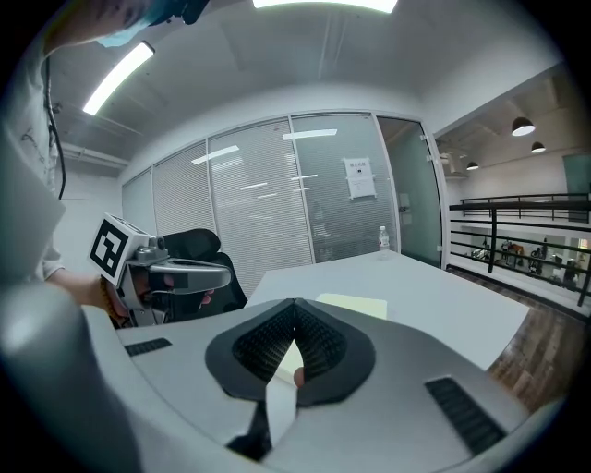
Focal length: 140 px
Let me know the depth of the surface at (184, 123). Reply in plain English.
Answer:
The depth of the surface at (184, 123) is 56 inches.
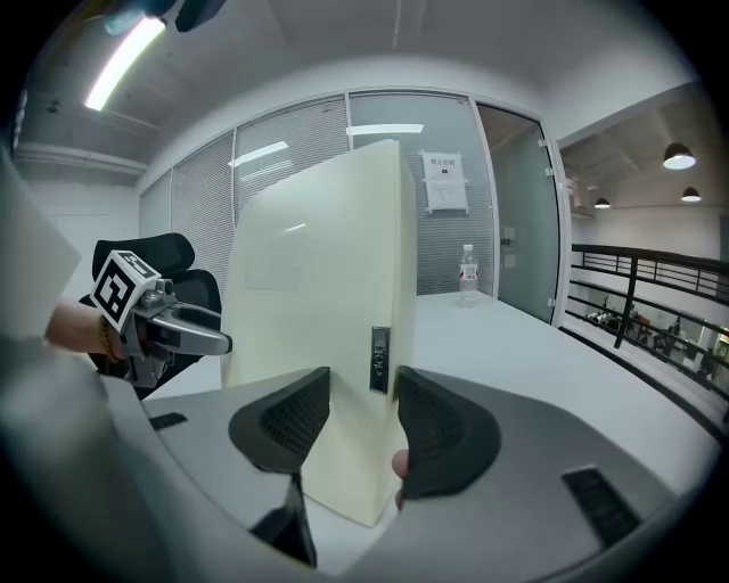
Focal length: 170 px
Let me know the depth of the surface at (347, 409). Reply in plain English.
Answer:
The depth of the surface at (347, 409) is 4 inches.
